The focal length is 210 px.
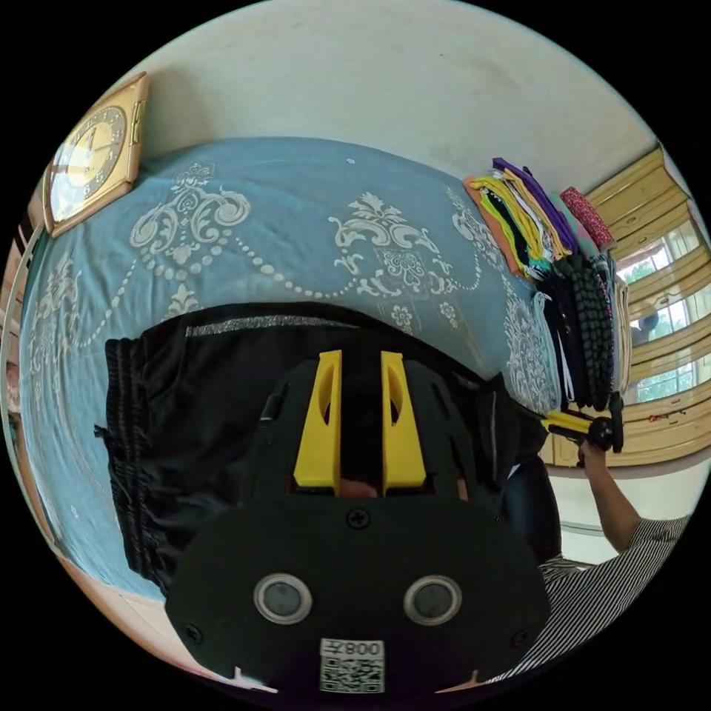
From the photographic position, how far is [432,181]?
0.635m

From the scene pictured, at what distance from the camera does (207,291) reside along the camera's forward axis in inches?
10.90

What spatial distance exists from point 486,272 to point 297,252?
1.936ft

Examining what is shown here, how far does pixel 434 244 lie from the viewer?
0.500 metres

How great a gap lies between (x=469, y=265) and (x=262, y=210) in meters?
0.578

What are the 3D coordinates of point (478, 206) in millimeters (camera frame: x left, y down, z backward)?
(-544, -697, -691)

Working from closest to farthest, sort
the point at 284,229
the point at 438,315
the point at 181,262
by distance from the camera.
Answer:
the point at 181,262, the point at 284,229, the point at 438,315

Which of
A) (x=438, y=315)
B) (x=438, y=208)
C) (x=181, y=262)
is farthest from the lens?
(x=438, y=208)

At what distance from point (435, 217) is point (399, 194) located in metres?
0.135

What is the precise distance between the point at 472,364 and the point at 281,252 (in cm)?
47.1

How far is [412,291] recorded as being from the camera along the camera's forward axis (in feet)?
1.379

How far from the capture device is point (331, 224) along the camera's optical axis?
0.392 metres

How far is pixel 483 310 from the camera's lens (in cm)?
51.0

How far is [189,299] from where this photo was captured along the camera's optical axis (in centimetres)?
26.3

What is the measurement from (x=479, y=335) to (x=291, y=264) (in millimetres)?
465

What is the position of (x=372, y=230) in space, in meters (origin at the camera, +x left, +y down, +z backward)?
(-0.033, -0.302, -0.430)

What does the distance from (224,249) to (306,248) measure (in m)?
0.157

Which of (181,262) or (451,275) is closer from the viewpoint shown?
(181,262)

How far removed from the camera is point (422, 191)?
572 millimetres

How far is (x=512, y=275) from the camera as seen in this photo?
26.05 inches

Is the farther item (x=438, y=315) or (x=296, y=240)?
(x=438, y=315)

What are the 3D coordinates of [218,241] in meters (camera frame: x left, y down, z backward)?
(0.261, -0.222, -0.299)

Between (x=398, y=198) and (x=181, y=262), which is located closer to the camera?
(x=181, y=262)
